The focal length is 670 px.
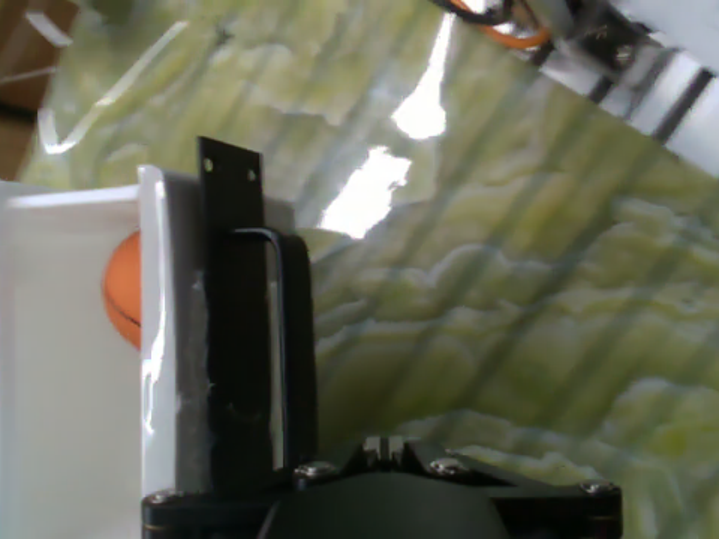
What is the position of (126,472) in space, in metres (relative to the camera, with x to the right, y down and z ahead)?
(-0.103, 0.090, 0.308)

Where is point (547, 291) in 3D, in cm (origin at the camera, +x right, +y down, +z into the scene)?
(10.1, 1.2, 35.7)

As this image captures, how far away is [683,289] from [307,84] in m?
0.257

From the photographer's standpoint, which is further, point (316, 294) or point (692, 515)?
point (316, 294)

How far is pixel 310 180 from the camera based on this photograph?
43.5cm

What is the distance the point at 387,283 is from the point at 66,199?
0.618 feet

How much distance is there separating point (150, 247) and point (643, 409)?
0.245 meters

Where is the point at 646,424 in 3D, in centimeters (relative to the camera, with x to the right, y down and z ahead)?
(14.2, 7.7, 33.1)

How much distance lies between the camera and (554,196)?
0.357m

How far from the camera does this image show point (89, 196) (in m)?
0.275

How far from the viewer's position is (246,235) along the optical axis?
0.793 ft

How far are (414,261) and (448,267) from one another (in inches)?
0.87

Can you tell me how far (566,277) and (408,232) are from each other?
0.318 feet

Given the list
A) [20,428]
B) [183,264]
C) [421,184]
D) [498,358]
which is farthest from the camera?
[421,184]

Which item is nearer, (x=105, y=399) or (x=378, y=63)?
(x=105, y=399)

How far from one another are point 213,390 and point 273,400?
2.3 centimetres

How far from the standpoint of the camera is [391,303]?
404 mm

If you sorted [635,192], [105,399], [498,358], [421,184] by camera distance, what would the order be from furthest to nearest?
1. [421,184]
2. [498,358]
3. [635,192]
4. [105,399]

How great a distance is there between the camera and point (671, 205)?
1.076ft

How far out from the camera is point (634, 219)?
0.336m

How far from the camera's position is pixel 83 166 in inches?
21.15

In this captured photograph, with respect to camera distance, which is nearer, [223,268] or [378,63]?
[223,268]

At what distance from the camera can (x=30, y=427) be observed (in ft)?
0.901
